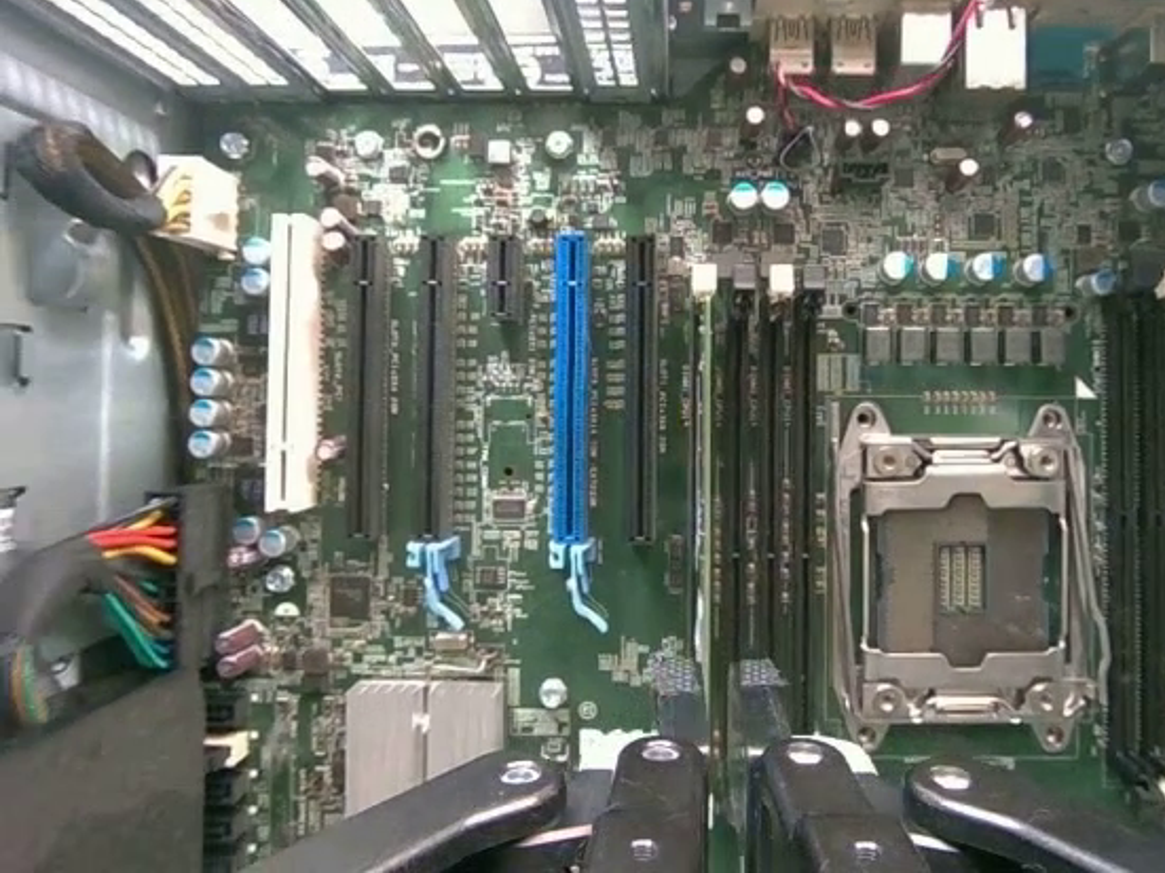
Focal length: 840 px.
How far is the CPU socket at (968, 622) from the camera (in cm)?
24.8
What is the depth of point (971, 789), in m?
0.10
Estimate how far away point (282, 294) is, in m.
0.24
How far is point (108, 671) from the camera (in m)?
0.22
